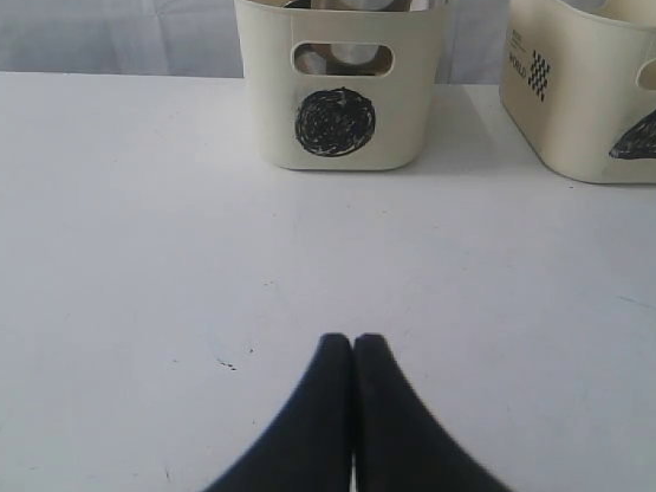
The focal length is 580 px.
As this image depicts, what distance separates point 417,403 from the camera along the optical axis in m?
0.088

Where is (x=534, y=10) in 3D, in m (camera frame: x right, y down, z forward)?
(0.187, -0.214, 0.517)

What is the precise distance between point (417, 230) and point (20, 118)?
0.418 metres

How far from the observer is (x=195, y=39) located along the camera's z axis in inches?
29.16

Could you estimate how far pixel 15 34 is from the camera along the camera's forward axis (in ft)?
2.429

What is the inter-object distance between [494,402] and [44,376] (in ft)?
0.802

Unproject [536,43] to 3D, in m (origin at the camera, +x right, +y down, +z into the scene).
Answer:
(0.189, -0.184, 0.520)

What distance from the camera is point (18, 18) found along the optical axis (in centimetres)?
72.8

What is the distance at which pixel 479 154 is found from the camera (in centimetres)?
54.8

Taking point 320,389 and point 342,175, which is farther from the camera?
point 342,175

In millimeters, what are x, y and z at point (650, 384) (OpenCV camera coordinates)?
(182, 78, 331)

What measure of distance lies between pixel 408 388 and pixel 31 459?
0.260 m

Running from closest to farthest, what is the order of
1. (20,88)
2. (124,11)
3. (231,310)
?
1. (231,310)
2. (20,88)
3. (124,11)

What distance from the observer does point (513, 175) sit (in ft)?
1.697

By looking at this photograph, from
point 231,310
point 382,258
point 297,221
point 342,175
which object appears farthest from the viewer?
point 342,175

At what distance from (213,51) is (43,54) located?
21.7cm

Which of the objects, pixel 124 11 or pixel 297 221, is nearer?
pixel 297 221

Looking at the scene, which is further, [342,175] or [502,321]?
[342,175]

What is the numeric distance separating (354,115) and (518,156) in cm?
17.6

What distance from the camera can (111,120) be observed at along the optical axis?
1.942 ft

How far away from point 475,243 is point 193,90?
1.263 ft

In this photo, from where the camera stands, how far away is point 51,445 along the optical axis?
0.293 m

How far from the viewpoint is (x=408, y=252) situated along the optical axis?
0.424m
